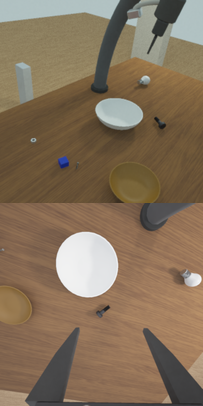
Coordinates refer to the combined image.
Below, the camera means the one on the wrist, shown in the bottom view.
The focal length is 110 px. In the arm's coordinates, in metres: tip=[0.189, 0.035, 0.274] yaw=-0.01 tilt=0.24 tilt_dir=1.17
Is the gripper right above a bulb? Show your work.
Bulb: pixel (190, 278)
Going straight down, the gripper lands at: (97, 285)
Offset right in the picture ≈ 0.341 m
Offset up in the picture ≈ 0.027 m
Picture right, in the arm's axes = (cos(yaw), sin(yaw)) = (cos(-0.01), sin(-0.01)) = (1.000, -0.010)
Picture up, in the arm's axes = (-sin(yaw), cos(yaw)) = (0.010, 1.000)
Move = offset right × picture right + offset up × picture up = 0.341 × (1.000, -0.010) + 0.027 × (0.010, 1.000) = (0.341, 0.024) m
Target = tip + move = (0.189, 0.035) + (0.341, 0.024) = (0.530, 0.059) m
Distance to move = √(0.341² + 0.024²) = 0.342 m
Lined up (within 0.02 m)? 0.342 ≥ 0.02, so no
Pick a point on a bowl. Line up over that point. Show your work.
Bowl: pixel (87, 264)
Going straight down, the gripper lands at: (97, 285)
Offset right in the picture ≈ -0.037 m
Offset up in the picture ≈ 0.073 m
Picture right, in the arm's axes = (cos(yaw), sin(yaw)) = (cos(-0.01), sin(-0.01)) = (1.000, -0.010)
Picture up, in the arm's axes = (-sin(yaw), cos(yaw)) = (0.010, 1.000)
Move = offset right × picture right + offset up × picture up = -0.037 × (1.000, -0.010) + 0.073 × (0.010, 1.000) = (-0.036, 0.073) m
Target = tip + move = (0.189, 0.035) + (-0.036, 0.073) = (0.153, 0.108) m
Distance to move = √((-0.036)² + 0.073²) = 0.081 m
Already lined up (within 0.02 m)? 0.081 ≥ 0.02, so no
